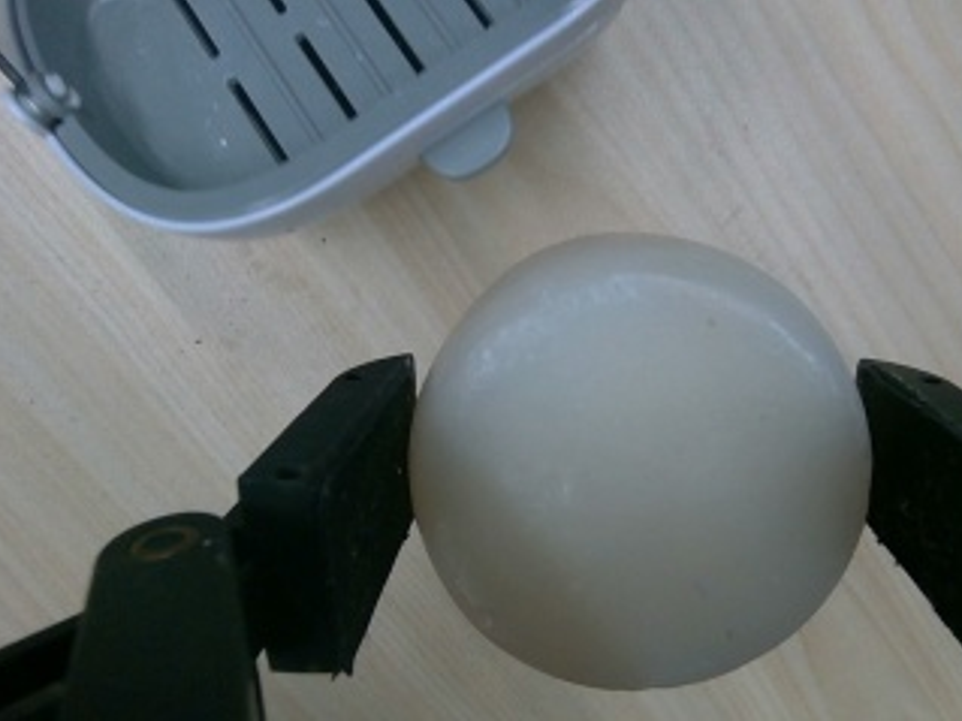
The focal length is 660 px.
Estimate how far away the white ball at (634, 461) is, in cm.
8.2
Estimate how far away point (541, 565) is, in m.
0.08
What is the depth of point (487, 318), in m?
0.08
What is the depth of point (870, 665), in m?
0.21
